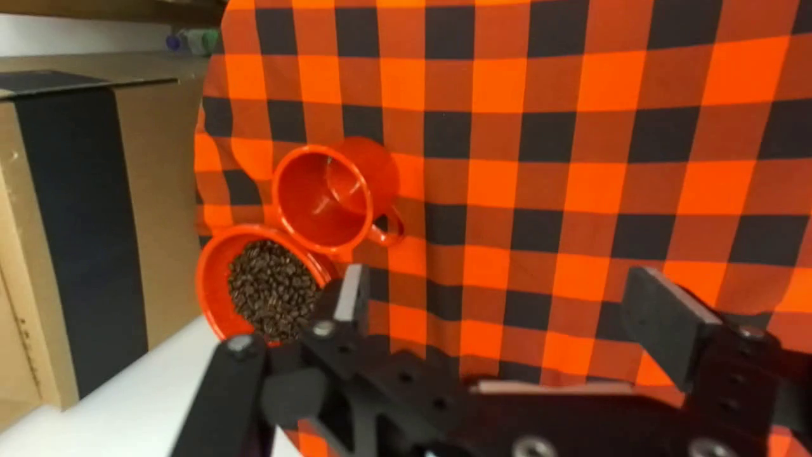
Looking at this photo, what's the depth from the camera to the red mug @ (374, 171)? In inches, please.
Approx. 14.8 in.
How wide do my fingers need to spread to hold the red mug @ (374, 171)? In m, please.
Approx. 0.106 m.
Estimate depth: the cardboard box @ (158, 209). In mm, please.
Approx. 610 mm.
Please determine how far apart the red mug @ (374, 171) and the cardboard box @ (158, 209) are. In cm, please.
Approx. 38.0 cm.
